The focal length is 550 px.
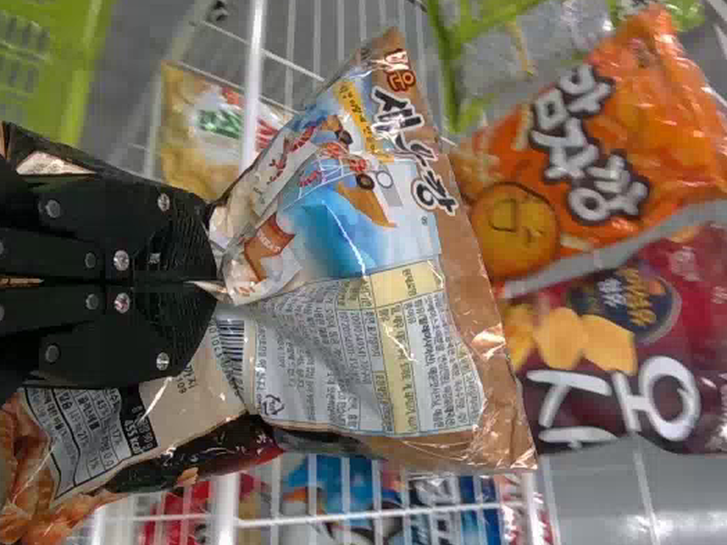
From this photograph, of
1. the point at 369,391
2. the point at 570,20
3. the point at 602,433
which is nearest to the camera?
the point at 369,391

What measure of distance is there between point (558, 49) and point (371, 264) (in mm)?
380

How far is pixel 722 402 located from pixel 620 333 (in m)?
0.072

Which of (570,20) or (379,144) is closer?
(379,144)

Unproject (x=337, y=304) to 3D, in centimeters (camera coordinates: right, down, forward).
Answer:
(-0.7, 1.0, 16.6)

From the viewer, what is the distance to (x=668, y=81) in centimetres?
35.4

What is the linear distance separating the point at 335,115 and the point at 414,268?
5.9 centimetres

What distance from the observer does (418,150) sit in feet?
0.620

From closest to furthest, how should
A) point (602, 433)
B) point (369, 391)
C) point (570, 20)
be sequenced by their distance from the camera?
point (369, 391), point (602, 433), point (570, 20)

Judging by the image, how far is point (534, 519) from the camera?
0.416 meters

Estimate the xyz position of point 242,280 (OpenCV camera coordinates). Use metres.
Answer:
(-0.038, 0.003, 0.174)

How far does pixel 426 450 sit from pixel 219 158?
0.514 meters

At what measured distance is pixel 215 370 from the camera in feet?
0.608

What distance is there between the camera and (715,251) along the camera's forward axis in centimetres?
35.0

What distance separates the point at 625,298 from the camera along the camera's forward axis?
1.122 feet

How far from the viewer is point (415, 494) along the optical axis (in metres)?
0.435

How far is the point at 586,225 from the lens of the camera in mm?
373

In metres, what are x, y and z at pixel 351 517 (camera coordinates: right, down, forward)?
(-0.009, 0.198, 0.438)

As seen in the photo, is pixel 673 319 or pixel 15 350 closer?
pixel 15 350

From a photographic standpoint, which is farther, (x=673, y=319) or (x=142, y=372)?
(x=673, y=319)

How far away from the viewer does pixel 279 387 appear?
18.0 centimetres

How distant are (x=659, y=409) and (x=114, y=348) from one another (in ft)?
0.994

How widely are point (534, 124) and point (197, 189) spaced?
0.365 m
